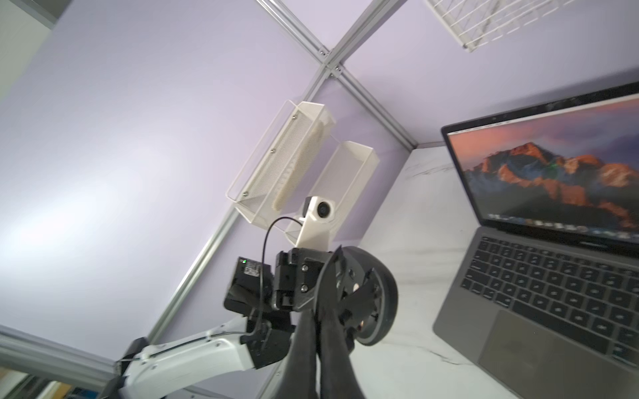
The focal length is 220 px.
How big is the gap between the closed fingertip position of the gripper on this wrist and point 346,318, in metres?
0.054

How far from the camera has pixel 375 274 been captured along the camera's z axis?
0.575ft

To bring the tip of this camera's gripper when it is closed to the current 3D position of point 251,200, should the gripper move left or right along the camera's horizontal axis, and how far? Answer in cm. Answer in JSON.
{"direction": "left", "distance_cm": 18.6}

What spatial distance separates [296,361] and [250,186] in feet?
2.015

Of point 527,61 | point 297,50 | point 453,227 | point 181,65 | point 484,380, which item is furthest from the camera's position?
point 297,50

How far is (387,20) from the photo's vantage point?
473 mm

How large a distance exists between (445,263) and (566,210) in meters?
0.213

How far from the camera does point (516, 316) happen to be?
332 mm

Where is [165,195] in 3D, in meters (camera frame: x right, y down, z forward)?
(-0.406, 0.002, 0.608)

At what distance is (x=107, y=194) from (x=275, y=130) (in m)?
0.459

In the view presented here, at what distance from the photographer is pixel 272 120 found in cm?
66.4

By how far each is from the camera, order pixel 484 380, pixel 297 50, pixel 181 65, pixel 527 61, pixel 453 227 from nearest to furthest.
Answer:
1. pixel 484 380
2. pixel 527 61
3. pixel 453 227
4. pixel 181 65
5. pixel 297 50

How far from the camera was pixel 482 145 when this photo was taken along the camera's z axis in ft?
1.135

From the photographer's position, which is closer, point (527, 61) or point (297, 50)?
point (527, 61)

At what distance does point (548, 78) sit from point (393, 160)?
0.454 metres

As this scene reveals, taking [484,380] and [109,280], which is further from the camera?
[109,280]

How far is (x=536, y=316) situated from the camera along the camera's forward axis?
315mm

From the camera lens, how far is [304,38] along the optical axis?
64.8 centimetres

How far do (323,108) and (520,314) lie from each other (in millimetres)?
504

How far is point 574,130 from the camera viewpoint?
251mm

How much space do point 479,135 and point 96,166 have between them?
0.824 m

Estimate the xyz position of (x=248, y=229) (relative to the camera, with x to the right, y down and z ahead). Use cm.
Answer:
(-20.4, 9.8, 67.8)

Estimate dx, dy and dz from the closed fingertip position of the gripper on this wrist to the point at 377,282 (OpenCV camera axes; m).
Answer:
(0.047, 0.012, 0.076)

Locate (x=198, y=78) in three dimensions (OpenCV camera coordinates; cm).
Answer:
(-31.2, -28.8, 59.8)

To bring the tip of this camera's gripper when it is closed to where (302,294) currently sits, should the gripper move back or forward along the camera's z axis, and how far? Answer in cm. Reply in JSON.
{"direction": "forward", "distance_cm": 15.9}

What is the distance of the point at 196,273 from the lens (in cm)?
63.8
